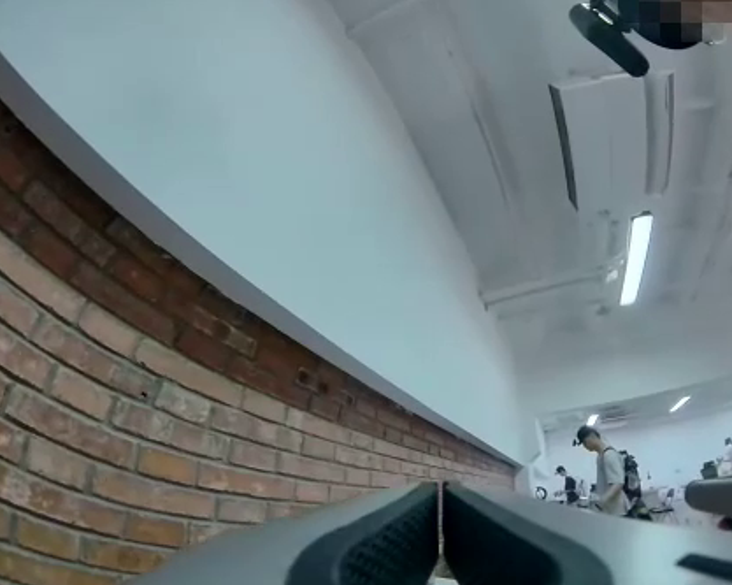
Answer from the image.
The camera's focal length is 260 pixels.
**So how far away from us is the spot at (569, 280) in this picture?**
~6.2 feet

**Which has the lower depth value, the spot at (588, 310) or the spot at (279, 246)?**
The spot at (279, 246)

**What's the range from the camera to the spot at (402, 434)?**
~3.2 feet

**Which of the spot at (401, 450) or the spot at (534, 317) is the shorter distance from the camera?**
The spot at (401, 450)

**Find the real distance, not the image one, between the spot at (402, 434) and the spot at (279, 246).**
~2.7 feet

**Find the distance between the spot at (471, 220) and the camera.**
~7.2 feet

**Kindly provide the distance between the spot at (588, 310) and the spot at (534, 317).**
~2.3 feet

